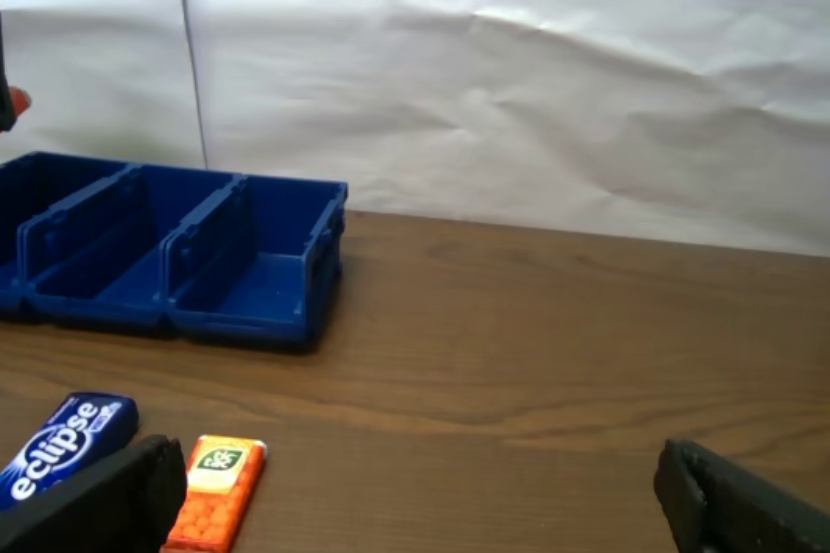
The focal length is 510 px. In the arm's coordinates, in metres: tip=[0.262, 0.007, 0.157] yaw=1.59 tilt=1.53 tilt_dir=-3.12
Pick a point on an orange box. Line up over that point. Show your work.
Orange box: at (229, 458)
Going straight down, the gripper lands: below the image
Error right in the image ≈ -0.096 m
Error up in the image ≈ 0.115 m
Image right, in the arm's axes = (cos(yaw), sin(yaw)) = (cos(1.59), sin(1.59)) = (-0.019, 1.000)
Image up, in the arm's axes = (-sin(yaw), cos(yaw)) = (-1.000, -0.019)
Move = error right × image right + error up × image up = -0.096 × (-0.019, 1.000) + 0.115 × (-1.000, -0.019) = (-0.113, -0.098) m
Goal = tip + move = (0.262, 0.007) + (-0.113, -0.098) = (0.149, -0.091) m
Distance to move = √((-0.113)² + (-0.098)²) = 0.150 m
Lined up before moving (within 0.02 m)? 0.150 ≥ 0.02, so no
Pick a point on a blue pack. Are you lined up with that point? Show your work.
Blue pack: at (91, 427)
Going straight down, the gripper lands: below the image
Error right in the image ≈ -0.173 m
Error up in the image ≈ 0.121 m
Image right, in the arm's axes = (cos(yaw), sin(yaw)) = (cos(1.59), sin(1.59)) = (-0.019, 1.000)
Image up, in the arm's axes = (-sin(yaw), cos(yaw)) = (-1.000, -0.019)
Move = error right × image right + error up × image up = -0.173 × (-0.019, 1.000) + 0.121 × (-1.000, -0.019) = (-0.118, -0.175) m
Goal = tip + move = (0.262, 0.007) + (-0.118, -0.175) = (0.144, -0.168) m
Distance to move = √((-0.118)² + (-0.175)²) = 0.211 m
Lined up (within 0.02 m)? 0.211 ≥ 0.02, so no
